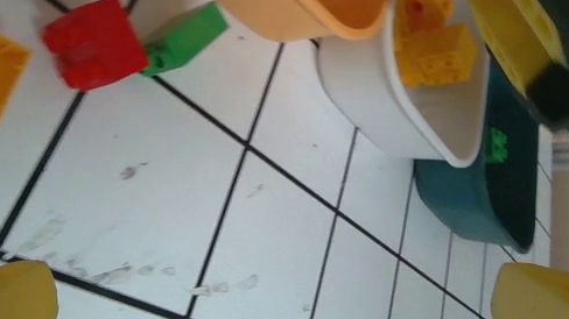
Where does the teal tray at 479,196 sit, left or right, with respect to the gripper?
Answer:
right
How far are the fingers' ends from the white tray at 386,114?
Answer:
9.3 inches
how far do I still have to push forward to be even with the teal tray at 479,196
Answer:
9.4 inches
